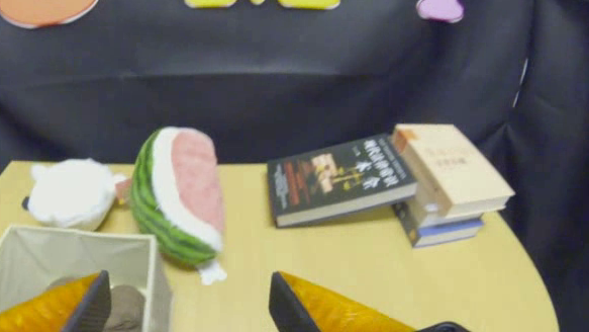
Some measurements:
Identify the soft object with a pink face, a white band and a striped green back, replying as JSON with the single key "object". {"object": "watermelon slice plush"}
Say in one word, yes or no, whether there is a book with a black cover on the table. Yes
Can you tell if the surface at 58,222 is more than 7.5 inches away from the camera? Yes.
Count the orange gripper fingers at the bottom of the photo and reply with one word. Two
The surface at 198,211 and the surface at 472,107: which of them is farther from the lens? The surface at 472,107.
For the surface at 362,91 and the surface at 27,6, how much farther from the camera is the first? 13.9 inches.
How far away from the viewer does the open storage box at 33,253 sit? 12.4 inches.
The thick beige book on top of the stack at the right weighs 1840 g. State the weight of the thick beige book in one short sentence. The thick beige book weighs 1840 g.
